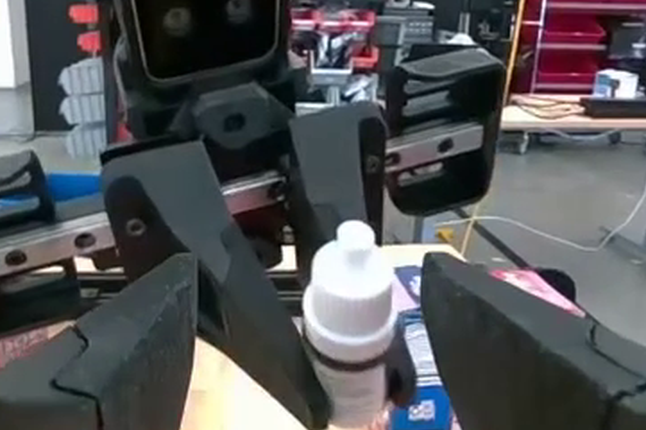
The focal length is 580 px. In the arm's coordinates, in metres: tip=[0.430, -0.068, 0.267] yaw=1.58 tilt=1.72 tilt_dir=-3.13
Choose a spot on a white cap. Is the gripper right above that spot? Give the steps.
White cap: at (348, 267)
Where the gripper would land: (305, 306)
Offset right in the image: about 0.007 m
Offset up in the image: about -0.007 m, after correcting for the viewing angle (in raw pixels, the point is above the landing spot)
Image right, in the arm's axes = (cos(yaw), sin(yaw)) = (cos(1.58), sin(1.58)) = (-0.009, 1.000)
Image up, in the arm's axes = (-sin(yaw), cos(yaw)) = (-1.000, -0.009)
Move = offset right * image right + offset up * image up = 0.007 * (-0.009, 1.000) + (-0.007) * (-1.000, -0.009) = (0.007, 0.007) m
Target = tip + move = (0.430, -0.068) + (0.007, 0.007) = (0.437, -0.061) m
Length of the move = sqrt(0.007^2 + 0.007^2) = 0.010 m
Lined up (within 0.02 m)? 0.010 < 0.02, so yes
